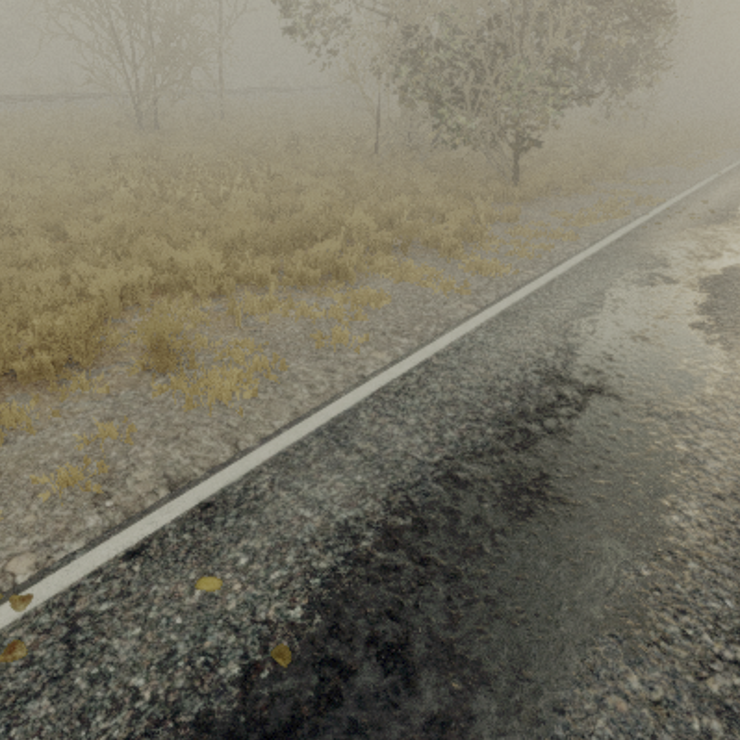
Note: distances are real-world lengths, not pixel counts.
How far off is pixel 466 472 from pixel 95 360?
12.9ft

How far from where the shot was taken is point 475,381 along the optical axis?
231 inches

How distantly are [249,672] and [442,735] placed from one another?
93 centimetres

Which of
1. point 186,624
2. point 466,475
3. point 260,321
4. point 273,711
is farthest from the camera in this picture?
point 260,321

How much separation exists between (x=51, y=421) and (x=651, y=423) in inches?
202

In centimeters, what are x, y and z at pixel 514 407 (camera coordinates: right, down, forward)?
(124, 31, 546)

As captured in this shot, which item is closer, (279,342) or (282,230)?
(279,342)

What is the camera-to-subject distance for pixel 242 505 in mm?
4056

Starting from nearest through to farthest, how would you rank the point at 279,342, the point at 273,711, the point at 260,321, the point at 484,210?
1. the point at 273,711
2. the point at 279,342
3. the point at 260,321
4. the point at 484,210

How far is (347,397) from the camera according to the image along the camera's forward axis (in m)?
5.47

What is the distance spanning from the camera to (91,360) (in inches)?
226

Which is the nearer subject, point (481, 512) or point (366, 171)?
point (481, 512)

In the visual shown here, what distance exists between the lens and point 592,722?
2.96 meters

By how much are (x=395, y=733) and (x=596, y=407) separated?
357 cm

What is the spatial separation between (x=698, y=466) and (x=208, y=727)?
391 centimetres

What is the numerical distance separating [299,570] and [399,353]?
3.44 metres

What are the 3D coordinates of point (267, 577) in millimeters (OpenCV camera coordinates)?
(-614, 1203, 3508)

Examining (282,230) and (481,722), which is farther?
(282,230)

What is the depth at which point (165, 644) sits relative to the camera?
3.06m

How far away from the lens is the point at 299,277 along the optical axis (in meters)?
8.26

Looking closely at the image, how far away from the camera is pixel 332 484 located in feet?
14.2

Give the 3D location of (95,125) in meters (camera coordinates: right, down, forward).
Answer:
(-10.26, -9.15, 20.49)

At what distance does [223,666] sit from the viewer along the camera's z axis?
298 cm
